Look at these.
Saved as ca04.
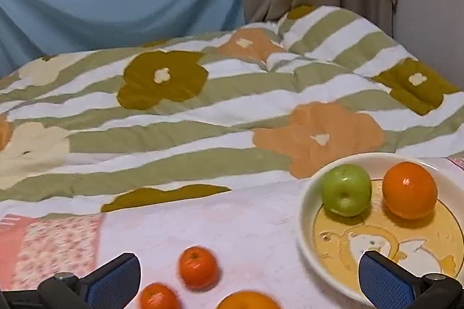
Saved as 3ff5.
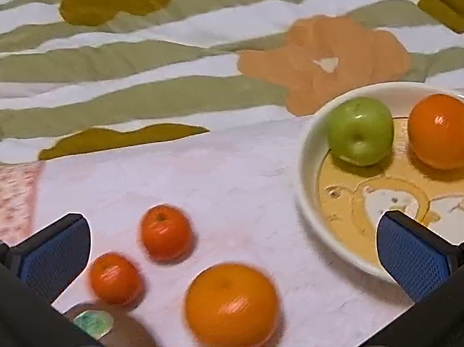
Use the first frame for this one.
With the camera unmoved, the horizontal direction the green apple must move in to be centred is left.
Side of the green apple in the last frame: right.
